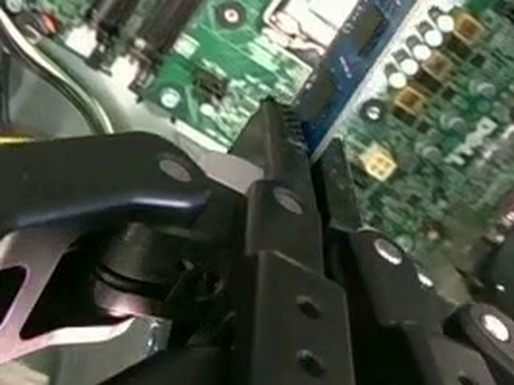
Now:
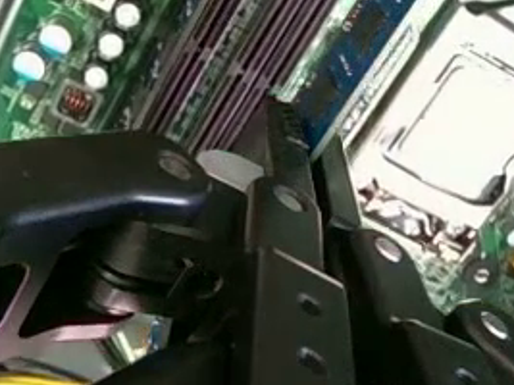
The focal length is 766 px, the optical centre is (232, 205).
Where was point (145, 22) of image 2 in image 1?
out of view
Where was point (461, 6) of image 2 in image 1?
out of view
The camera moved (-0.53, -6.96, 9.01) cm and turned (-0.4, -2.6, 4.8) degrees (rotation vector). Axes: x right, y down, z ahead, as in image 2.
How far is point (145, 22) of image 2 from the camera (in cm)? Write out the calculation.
In image 1: out of view, so can't triangulate
Depth by eye ≈ 18.5 cm
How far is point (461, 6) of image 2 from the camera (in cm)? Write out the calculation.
In image 1: out of view, so can't triangulate
Depth by eye ≈ 19.0 cm
